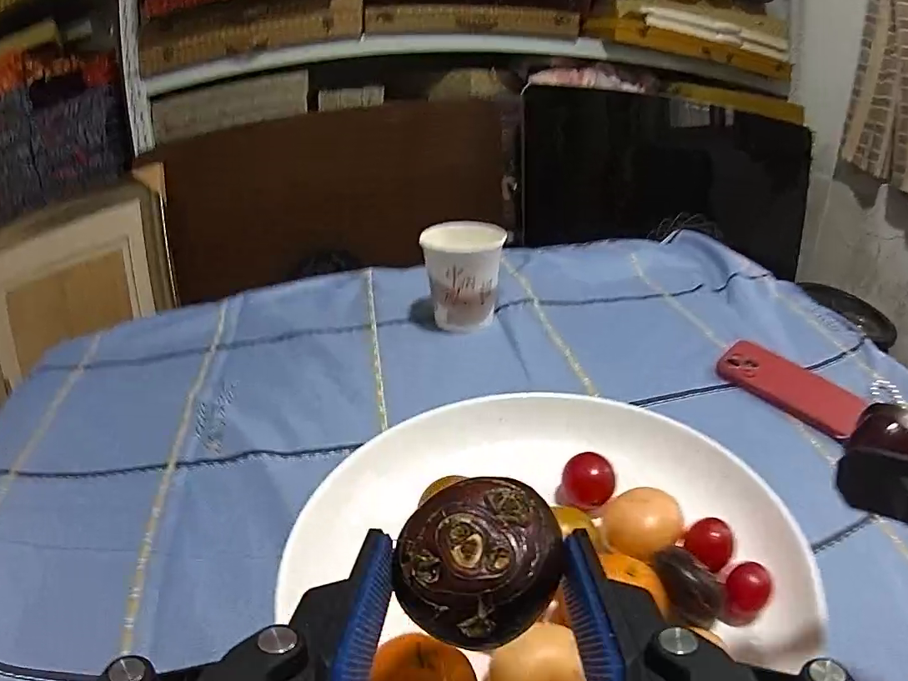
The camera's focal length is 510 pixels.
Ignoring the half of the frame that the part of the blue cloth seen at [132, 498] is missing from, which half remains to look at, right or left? left
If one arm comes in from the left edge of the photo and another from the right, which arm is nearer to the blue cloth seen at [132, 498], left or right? left
